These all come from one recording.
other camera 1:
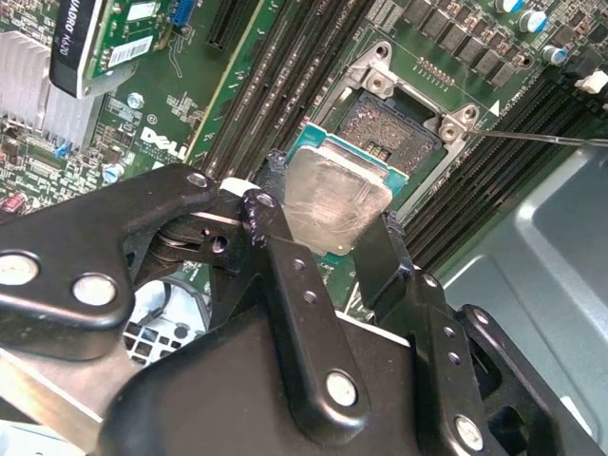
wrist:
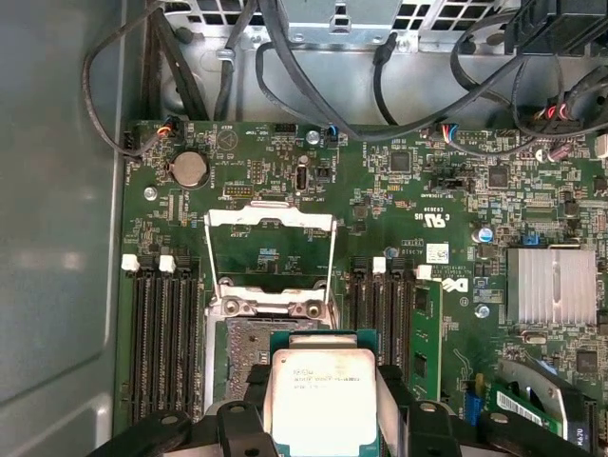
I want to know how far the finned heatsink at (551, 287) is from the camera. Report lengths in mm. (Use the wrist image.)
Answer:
206
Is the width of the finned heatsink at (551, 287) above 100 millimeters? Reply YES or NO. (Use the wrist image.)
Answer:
NO
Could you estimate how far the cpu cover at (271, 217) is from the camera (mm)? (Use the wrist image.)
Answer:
218
